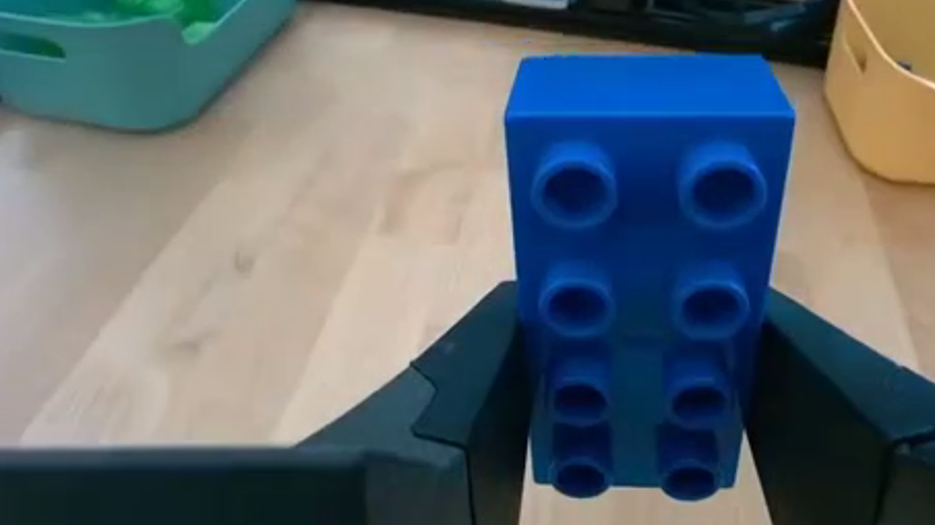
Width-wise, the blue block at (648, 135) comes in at 3.1 centimetres.
